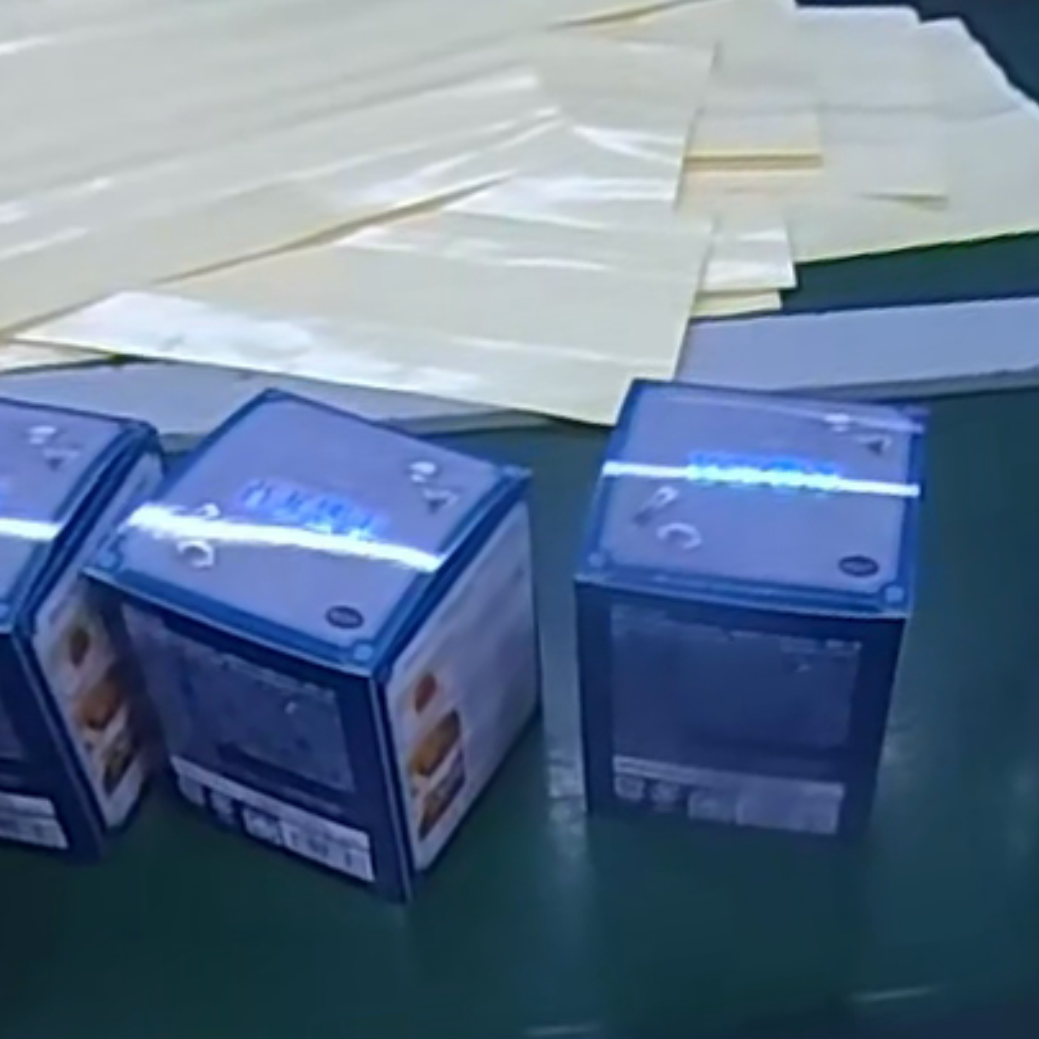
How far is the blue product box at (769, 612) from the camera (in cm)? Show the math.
Edge pixels: (749, 392), (749, 831)
Physical size: about 11.9 cm
Apparent size = 831 - 392 = 439 px
Focal length: about 1560 px
Depth = focal length * physical size / apparent size = 1560 * 11.9 / 439 = 42.3 cm
